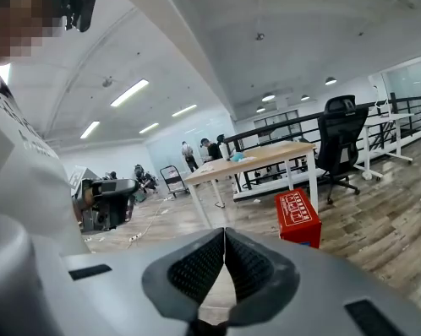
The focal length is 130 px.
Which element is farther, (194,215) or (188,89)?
(188,89)

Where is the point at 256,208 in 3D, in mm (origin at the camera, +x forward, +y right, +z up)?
(1633, 623, -567)

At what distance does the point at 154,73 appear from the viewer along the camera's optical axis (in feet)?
10.38

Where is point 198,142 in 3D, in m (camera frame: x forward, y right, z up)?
(5.969, -0.588, 1.212)

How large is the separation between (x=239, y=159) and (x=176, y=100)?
16.443 feet

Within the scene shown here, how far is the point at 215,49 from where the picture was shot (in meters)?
2.66

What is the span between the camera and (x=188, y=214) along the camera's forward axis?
2180 millimetres

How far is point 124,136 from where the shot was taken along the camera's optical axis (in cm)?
556.1

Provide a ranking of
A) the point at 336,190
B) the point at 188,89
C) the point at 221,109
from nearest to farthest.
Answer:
the point at 336,190, the point at 188,89, the point at 221,109

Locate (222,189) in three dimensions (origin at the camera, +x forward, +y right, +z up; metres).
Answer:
(2.818, 0.269, -0.484)

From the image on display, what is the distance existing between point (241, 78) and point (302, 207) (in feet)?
16.71

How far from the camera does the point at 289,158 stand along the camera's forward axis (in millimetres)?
951

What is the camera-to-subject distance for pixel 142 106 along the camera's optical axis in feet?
15.22

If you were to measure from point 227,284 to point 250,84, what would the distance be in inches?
238.28

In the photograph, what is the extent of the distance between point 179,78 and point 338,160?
4744 millimetres

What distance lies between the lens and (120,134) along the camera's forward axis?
5.39 m

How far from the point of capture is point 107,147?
15.954 feet

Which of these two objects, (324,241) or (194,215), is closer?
(324,241)

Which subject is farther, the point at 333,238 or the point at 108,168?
the point at 108,168

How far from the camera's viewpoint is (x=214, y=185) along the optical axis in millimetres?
1957

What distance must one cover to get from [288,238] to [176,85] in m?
5.15

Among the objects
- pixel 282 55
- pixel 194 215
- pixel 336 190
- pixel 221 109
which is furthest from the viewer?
pixel 221 109

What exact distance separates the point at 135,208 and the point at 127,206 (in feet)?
13.24
